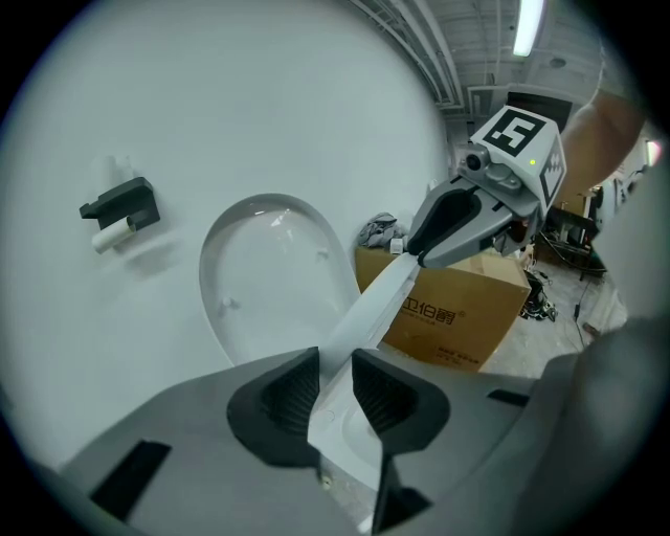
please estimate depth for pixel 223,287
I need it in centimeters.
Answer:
26.8 cm
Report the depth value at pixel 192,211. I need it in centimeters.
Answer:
34.1 cm
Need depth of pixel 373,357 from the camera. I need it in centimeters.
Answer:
8.7 cm
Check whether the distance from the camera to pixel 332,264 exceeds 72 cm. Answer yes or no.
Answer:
no
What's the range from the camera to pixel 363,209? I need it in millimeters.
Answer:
866 mm
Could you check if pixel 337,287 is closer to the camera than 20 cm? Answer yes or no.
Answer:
no
